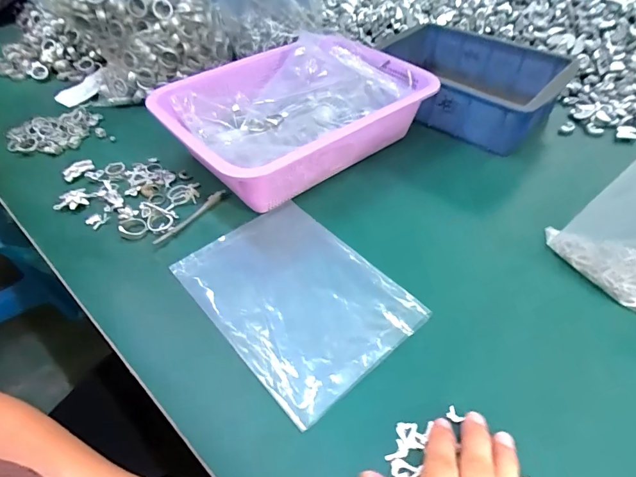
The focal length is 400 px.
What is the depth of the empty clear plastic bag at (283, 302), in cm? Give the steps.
Edges: (222, 235), (358, 382)
True span ≈ 18.2 cm
Span in pixels = √((358 - 222)² + (382 - 235)²) = 200 px
Depth = focal length × true span / span in pixels = 400 × 18.2 / 200 = 36.4 cm
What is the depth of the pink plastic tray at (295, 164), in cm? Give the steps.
Edges: (207, 170), (417, 66)
True span ≈ 29.0 cm
Span in pixels = √((417 - 207)² + (170 - 66)²) = 234 px
Depth = focal length × true span / span in pixels = 400 × 29.0 / 234 = 49.6 cm
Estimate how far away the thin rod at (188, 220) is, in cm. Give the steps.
Edges: (157, 244), (225, 190)
True span ≈ 9.4 cm
Span in pixels = √((225 - 157)² + (244 - 190)²) = 87 px
Depth = focal length × true span / span in pixels = 400 × 9.4 / 87 = 43.2 cm
